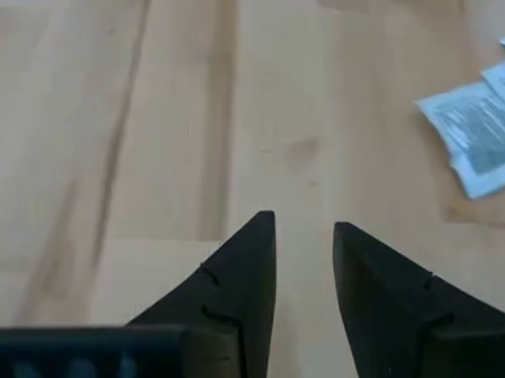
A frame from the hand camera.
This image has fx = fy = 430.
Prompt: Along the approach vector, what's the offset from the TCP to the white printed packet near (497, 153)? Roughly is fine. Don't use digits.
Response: eight centimetres

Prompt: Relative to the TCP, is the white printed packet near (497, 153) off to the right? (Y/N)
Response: Y

